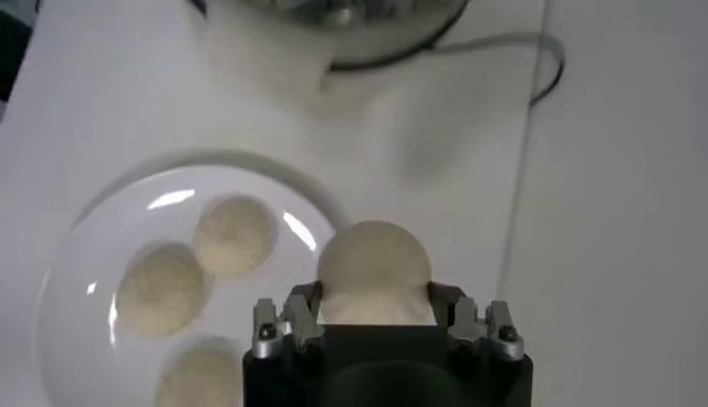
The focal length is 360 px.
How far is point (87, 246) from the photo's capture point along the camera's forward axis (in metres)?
0.399

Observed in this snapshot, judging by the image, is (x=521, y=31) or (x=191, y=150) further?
(x=521, y=31)

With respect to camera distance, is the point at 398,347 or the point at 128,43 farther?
the point at 128,43

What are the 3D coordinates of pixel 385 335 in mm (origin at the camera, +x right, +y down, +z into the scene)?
(12, 56, 156)

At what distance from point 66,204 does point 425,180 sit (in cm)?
44.1

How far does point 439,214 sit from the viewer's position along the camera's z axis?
0.518m

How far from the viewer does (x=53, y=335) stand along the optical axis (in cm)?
38.9

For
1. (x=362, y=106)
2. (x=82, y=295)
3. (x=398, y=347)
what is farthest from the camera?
(x=362, y=106)

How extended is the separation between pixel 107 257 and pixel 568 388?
543 mm

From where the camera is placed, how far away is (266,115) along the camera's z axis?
47.0cm

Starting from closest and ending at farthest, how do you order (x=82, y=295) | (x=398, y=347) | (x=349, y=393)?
1. (x=349, y=393)
2. (x=398, y=347)
3. (x=82, y=295)

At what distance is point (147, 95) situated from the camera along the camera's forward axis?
0.435 meters

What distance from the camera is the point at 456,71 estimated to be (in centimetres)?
51.7

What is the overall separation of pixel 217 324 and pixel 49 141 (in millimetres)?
283

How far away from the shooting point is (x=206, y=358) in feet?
1.417

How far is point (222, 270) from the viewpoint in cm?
44.1

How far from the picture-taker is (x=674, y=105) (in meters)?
0.404

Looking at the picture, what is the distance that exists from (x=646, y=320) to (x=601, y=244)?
4.21 inches

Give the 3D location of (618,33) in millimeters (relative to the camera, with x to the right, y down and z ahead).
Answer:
(322, -212, 444)

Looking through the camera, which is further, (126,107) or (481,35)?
(481,35)

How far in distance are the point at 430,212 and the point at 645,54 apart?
0.313 meters

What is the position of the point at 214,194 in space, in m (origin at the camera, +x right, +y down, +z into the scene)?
(-0.174, -0.013, 0.436)

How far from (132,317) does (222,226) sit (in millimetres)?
143
